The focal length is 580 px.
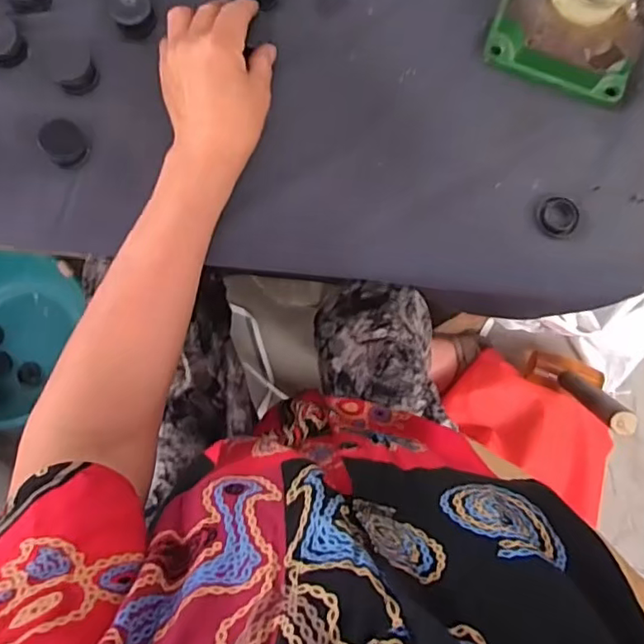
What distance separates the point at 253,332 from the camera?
93.2cm

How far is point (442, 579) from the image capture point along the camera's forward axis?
283mm

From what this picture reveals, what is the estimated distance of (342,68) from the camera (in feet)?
1.559

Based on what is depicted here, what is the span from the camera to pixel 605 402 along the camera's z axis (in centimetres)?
70.8

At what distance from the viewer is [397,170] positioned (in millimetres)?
464

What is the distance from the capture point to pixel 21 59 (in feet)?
1.516

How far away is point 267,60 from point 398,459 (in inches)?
12.46

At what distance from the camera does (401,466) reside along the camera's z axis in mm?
403

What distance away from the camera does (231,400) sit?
583mm

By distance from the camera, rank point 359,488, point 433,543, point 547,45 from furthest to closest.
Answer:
point 547,45 > point 359,488 > point 433,543

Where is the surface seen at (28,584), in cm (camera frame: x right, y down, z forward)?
(-13.5, 12.1, 26.7)

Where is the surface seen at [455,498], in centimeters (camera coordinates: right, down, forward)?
(7.8, 10.4, 34.2)

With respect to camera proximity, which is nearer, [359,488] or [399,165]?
[359,488]

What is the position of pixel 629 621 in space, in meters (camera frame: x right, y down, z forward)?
(0.143, 0.139, 0.270)

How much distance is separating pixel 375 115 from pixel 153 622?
0.386m

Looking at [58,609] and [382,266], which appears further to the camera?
[382,266]

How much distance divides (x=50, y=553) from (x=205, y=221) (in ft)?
0.763

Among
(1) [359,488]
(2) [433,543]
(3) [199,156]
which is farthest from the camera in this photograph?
(3) [199,156]

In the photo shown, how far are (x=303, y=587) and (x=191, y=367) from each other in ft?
0.950

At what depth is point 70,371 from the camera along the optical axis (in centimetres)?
36.4

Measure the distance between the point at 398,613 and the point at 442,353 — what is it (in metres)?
0.660

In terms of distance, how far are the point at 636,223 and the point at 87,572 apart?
45.0 cm

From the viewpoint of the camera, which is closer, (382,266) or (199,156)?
(199,156)
